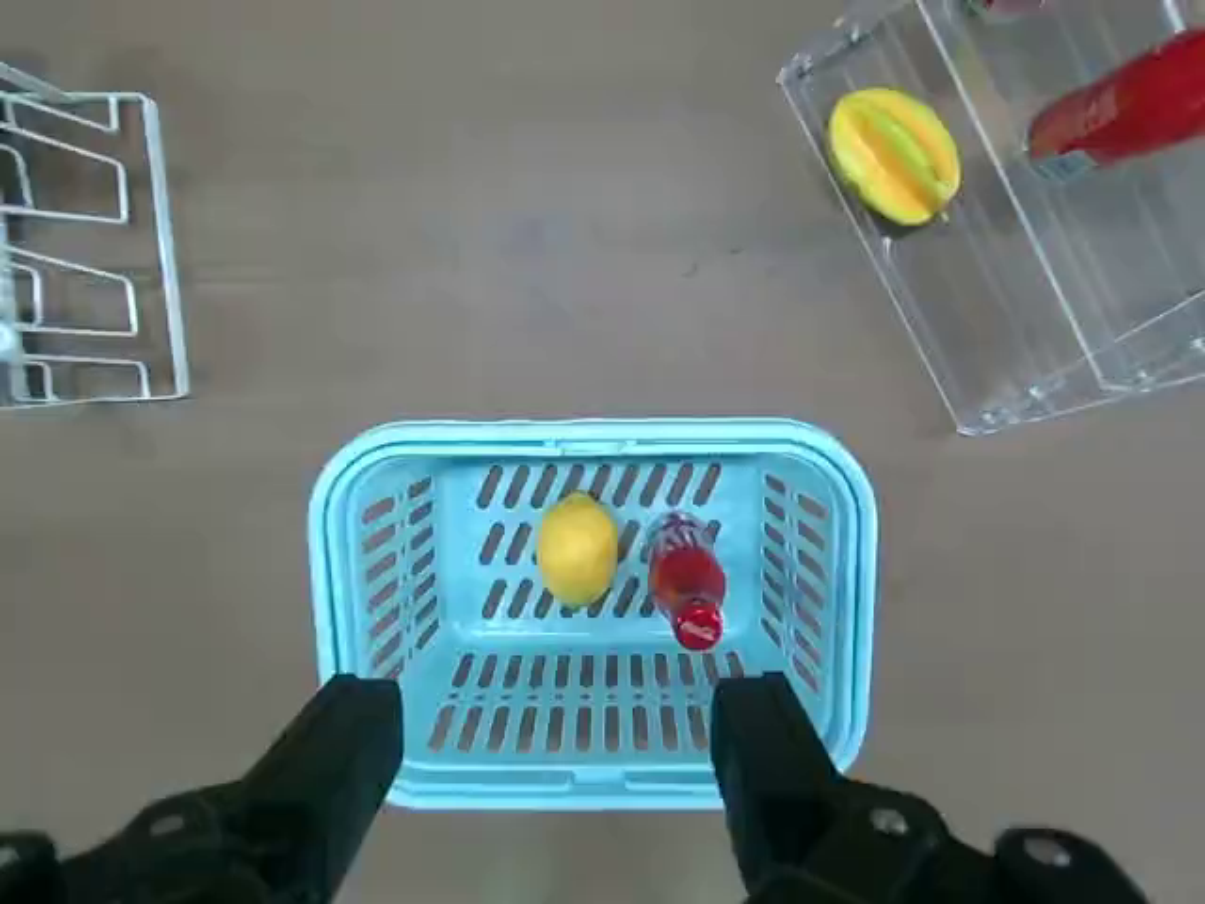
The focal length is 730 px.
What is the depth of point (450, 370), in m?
0.576
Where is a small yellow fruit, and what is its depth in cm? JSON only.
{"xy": [578, 547], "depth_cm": 53.8}
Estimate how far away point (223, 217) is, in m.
0.560
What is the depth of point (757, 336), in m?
0.568
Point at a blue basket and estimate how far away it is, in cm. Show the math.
Location: (586, 439)
Endpoints: (313, 614), (874, 614)
Apparent size = 874 − 313 = 561 px
True size ≈ 32.4 cm
Depth = focal length × true size ÷ apparent size = 730 × 32.4 ÷ 561 = 42.2 cm
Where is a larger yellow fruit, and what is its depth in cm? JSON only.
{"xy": [895, 155], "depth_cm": 48.8}
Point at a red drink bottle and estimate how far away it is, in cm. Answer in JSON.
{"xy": [688, 575], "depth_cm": 45.7}
